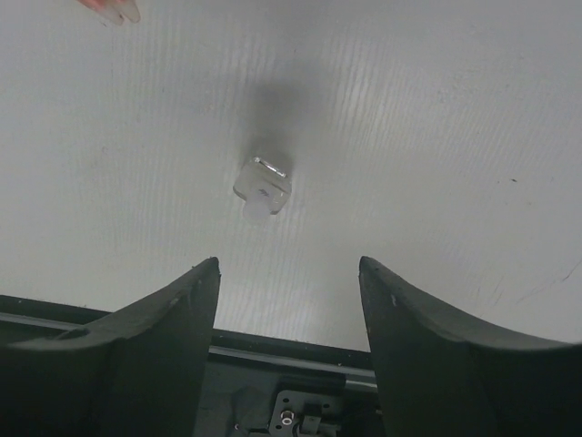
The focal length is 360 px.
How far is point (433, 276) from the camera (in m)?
0.292
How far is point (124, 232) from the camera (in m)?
0.275
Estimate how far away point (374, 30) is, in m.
0.218
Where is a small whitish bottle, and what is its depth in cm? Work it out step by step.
Location: (264, 184)
Opposite edges: (238, 177), (283, 205)
Apparent size = √((283 - 238)² + (205 - 177)²) = 53 px
Real size ≈ 3.4 cm
Depth = focal length × real size / apparent size = 360 × 3.4 / 53 = 23.1 cm
